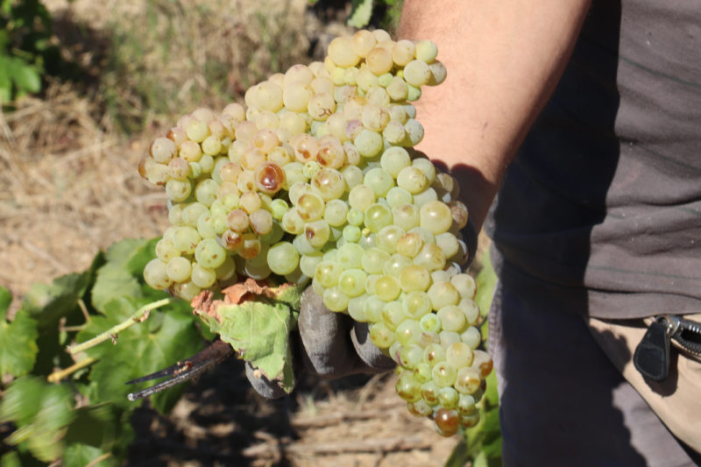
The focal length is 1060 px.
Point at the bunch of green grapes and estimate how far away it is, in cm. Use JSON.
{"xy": [332, 212], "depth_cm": 47.5}
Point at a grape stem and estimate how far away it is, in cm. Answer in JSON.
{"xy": [121, 326], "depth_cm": 54.4}
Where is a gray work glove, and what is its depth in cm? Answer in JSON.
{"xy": [336, 340], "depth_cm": 52.4}
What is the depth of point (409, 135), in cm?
48.4
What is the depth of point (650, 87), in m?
0.595
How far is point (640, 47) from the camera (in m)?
0.591
